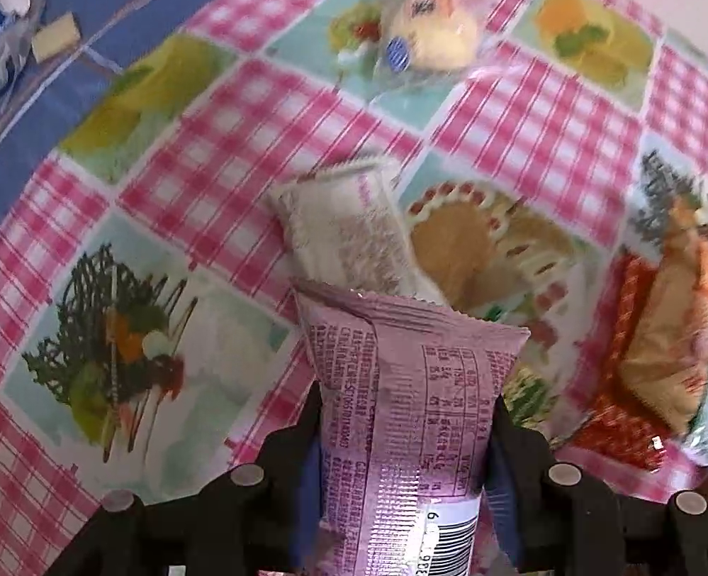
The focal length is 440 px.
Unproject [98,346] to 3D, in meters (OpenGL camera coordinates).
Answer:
(-0.122, -0.028, -0.181)

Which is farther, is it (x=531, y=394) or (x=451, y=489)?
(x=531, y=394)

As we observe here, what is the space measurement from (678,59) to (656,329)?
0.937 ft

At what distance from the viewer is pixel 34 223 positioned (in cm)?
19.5

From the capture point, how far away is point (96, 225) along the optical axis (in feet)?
0.649

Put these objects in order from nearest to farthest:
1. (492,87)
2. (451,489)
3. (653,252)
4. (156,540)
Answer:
1. (156,540)
2. (451,489)
3. (653,252)
4. (492,87)

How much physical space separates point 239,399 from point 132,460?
2.37 inches

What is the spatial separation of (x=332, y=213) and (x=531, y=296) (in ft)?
0.348

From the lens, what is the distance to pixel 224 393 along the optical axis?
182 mm

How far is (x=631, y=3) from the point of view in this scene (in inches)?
11.11

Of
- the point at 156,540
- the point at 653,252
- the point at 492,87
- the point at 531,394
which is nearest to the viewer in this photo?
the point at 156,540

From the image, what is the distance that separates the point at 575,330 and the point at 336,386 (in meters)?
0.161

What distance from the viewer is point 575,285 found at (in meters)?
0.208

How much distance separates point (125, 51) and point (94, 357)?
7.99 inches

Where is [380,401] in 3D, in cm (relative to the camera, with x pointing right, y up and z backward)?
(0.5, -2.3, -8.6)

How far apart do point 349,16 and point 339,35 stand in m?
0.022

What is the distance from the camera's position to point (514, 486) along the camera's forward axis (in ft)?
0.236

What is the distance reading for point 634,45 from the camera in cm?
26.8

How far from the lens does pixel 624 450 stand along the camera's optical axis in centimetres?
18.0

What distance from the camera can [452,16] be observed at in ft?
0.665

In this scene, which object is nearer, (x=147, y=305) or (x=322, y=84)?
(x=147, y=305)

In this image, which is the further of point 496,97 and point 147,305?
point 496,97

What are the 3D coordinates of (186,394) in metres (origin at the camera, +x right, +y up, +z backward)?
(-0.075, -0.047, -0.180)
